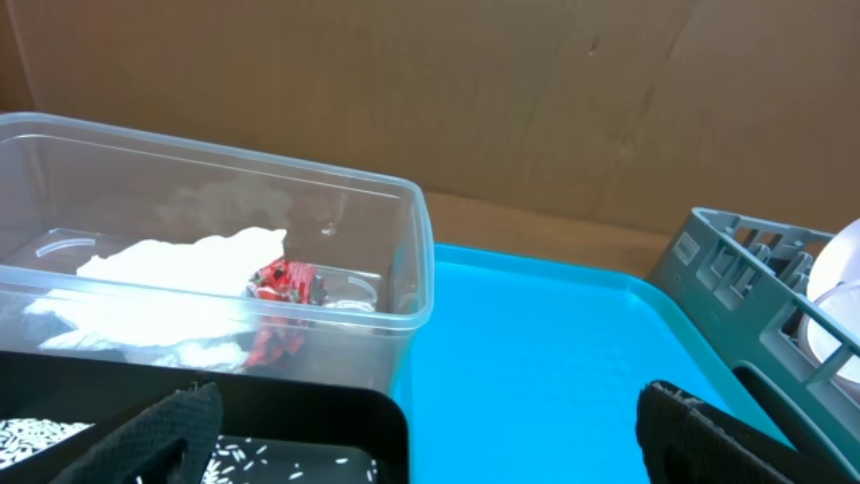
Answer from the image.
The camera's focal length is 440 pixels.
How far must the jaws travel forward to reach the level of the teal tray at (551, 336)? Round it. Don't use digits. twenty-five centimetres
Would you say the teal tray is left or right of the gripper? right
